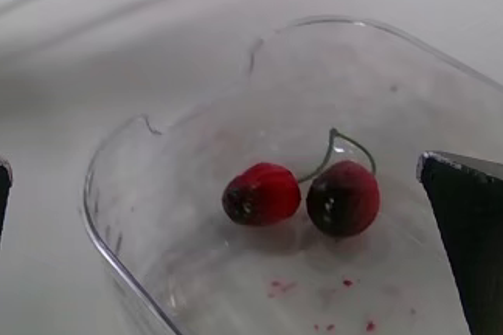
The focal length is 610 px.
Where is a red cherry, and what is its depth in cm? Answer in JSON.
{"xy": [263, 196], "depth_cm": 26.0}
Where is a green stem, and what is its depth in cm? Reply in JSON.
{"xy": [336, 134], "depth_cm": 29.3}
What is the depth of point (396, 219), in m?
0.267
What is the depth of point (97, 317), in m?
0.255
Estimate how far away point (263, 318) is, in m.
0.247
